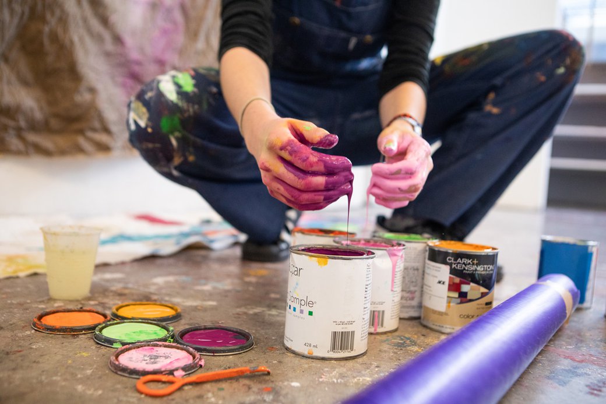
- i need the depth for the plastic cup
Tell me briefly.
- The distance between the lens and the plastic cup is 929 millimetres.
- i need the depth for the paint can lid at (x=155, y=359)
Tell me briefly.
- The distance between the lens and the paint can lid at (x=155, y=359) is 735 millimetres.
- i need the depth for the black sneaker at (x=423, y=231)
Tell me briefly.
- The distance between the lens and the black sneaker at (x=423, y=231) is 1199 millimetres.
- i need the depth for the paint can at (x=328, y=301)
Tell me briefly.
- The distance between the lens and the paint can at (x=328, y=301) is 754 millimetres.
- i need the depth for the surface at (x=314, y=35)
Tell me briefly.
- The distance between the lens and the surface at (x=314, y=35) is 1176 millimetres.
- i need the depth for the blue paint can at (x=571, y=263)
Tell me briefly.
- The distance between the lens and the blue paint can at (x=571, y=263) is 1030 millimetres.
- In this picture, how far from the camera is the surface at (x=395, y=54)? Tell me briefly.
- Looking through the camera, the surface at (x=395, y=54) is about 1140 millimetres away.
